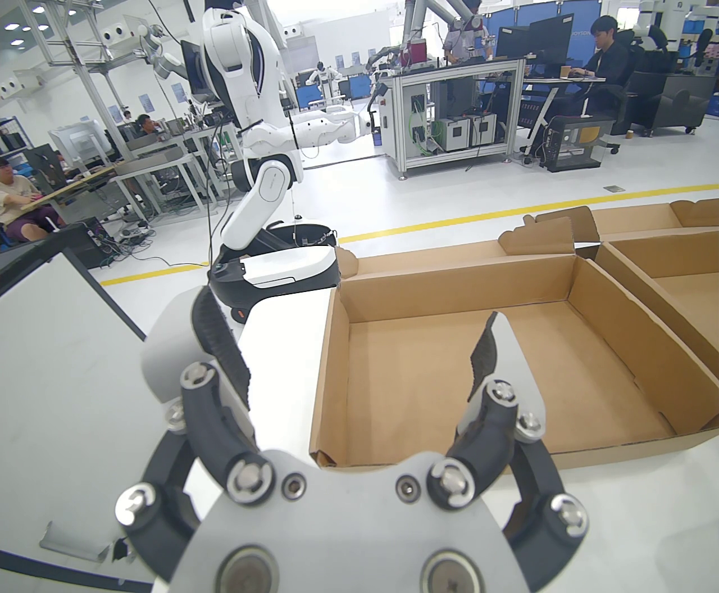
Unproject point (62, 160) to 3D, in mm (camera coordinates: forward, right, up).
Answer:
(2778, -3294, 1590)

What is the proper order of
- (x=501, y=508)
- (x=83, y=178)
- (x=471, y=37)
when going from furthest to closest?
(x=83, y=178)
(x=471, y=37)
(x=501, y=508)

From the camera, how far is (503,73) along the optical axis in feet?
8.194

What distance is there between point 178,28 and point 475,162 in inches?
192.24

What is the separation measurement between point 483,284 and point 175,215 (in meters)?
3.989

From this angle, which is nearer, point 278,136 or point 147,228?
point 278,136

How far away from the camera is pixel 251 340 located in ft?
1.340

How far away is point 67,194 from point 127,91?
250.3cm

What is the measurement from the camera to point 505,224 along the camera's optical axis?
1941mm

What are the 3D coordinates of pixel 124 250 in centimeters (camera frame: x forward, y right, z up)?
(287.6, -251.2, 55.4)

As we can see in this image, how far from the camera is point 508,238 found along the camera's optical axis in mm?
503

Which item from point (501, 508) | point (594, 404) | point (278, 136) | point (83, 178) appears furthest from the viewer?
point (83, 178)

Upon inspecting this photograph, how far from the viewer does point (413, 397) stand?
0.288 meters

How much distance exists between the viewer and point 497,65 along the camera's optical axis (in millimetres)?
2291

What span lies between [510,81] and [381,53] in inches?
68.83

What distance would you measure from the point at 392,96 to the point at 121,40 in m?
3.305

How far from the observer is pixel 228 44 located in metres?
0.803

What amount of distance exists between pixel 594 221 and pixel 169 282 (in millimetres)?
2545

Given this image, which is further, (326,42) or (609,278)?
(326,42)

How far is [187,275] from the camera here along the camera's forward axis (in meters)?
2.163

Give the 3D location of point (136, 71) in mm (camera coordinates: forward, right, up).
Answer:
(3810, -3325, 3558)

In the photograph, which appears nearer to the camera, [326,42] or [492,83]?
[492,83]

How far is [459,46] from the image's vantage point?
2.451 metres
